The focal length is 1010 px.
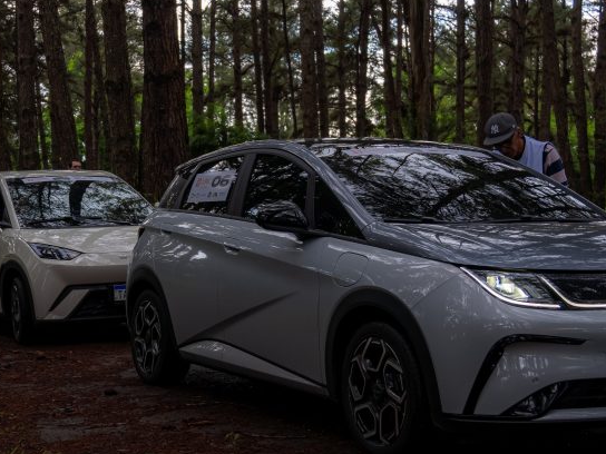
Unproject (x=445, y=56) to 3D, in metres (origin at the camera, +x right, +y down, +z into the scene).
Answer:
(5.96, -7.23, 43.22)

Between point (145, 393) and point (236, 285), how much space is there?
148 cm

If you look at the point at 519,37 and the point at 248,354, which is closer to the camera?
the point at 248,354

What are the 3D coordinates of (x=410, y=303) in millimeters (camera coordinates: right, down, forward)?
(519, 370, 4976)

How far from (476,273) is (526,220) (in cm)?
109

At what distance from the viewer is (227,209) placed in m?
6.89

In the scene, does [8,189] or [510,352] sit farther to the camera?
[8,189]

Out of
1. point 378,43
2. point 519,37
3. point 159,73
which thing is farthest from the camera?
point 378,43

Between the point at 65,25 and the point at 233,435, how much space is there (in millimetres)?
37164

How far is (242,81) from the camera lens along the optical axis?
43.2 metres

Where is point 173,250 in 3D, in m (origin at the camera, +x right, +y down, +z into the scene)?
(-0.95, 0.18, 7.33)

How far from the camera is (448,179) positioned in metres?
6.15

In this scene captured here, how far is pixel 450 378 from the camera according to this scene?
479 cm

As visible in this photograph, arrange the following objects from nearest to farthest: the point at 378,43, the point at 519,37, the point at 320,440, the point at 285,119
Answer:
1. the point at 320,440
2. the point at 519,37
3. the point at 378,43
4. the point at 285,119

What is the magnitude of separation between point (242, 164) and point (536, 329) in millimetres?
2914

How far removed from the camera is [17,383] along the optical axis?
7.97 m

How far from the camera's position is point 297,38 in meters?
40.1

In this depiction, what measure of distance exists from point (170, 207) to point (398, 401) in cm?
322

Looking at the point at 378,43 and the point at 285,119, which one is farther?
the point at 285,119

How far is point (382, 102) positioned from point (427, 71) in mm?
11047

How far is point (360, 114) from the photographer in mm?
36708

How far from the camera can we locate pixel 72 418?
21.8 feet

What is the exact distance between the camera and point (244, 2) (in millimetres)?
37848
